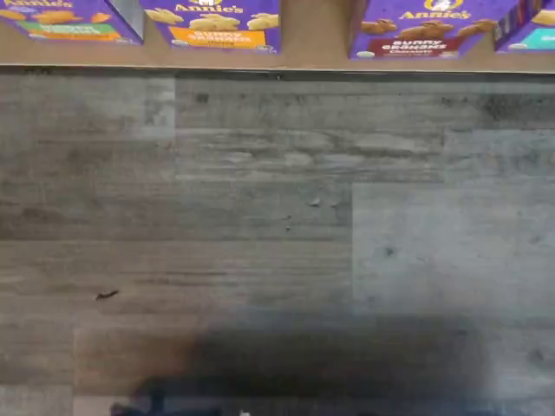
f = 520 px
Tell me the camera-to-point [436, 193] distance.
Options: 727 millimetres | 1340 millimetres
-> 727 millimetres
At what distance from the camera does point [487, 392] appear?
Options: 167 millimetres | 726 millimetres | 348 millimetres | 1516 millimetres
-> 726 millimetres
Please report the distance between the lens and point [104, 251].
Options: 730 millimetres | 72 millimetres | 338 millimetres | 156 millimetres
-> 730 millimetres
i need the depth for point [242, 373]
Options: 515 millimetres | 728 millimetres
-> 728 millimetres
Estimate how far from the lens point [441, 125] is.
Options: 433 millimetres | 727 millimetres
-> 727 millimetres
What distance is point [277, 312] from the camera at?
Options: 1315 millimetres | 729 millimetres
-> 729 millimetres
